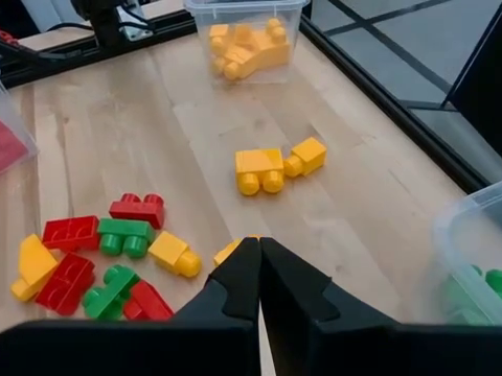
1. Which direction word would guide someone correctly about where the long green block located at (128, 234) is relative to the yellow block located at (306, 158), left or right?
Left
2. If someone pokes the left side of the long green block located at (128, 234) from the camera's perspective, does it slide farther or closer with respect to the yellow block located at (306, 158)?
Closer
